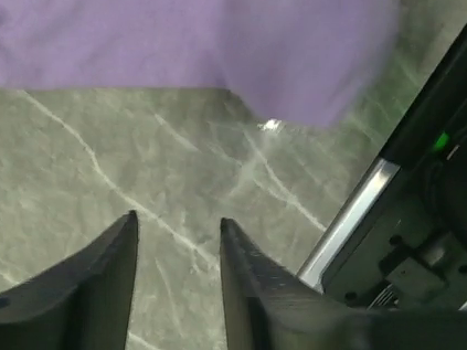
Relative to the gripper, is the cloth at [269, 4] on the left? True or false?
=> False
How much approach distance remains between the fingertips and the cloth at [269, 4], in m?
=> 0.085 meters
